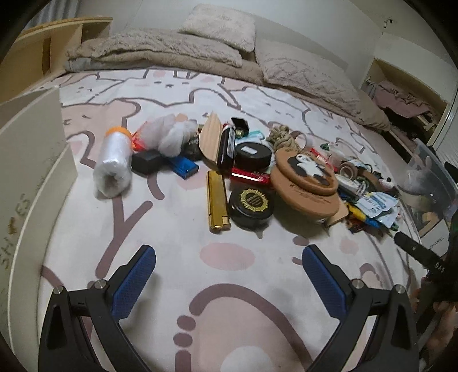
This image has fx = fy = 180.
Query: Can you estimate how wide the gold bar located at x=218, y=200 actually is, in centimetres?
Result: 2.1 centimetres
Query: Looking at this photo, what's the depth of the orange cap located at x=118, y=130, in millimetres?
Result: 178 millimetres
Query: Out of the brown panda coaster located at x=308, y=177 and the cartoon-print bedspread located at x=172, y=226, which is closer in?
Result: the cartoon-print bedspread
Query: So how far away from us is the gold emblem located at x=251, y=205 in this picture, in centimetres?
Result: 17.9 centimetres
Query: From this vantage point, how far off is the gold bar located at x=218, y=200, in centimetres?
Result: 18.6 centimetres
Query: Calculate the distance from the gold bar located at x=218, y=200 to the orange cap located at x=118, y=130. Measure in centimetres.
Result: 15.3 centimetres
